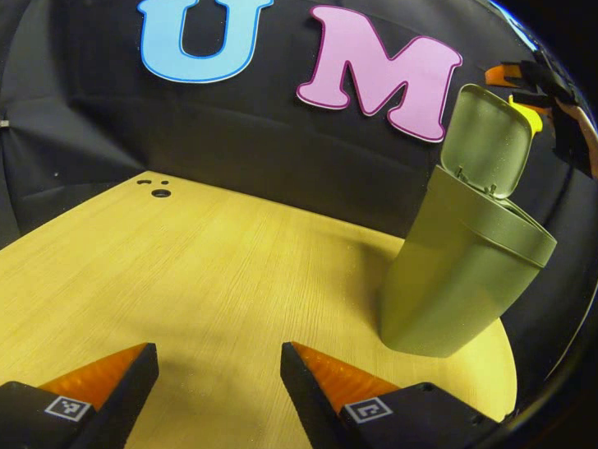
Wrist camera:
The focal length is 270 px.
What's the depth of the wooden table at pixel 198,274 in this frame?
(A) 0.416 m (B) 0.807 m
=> (A) 0.416 m
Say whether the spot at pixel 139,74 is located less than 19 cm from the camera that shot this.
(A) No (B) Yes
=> (A) No
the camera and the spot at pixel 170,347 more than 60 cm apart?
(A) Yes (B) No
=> (B) No
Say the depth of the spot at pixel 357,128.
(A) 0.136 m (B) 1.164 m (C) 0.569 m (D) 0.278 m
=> (C) 0.569 m
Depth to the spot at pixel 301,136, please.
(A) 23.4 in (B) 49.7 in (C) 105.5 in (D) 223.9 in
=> (A) 23.4 in
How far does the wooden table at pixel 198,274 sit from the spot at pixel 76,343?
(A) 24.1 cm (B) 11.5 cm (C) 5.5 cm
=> (A) 24.1 cm
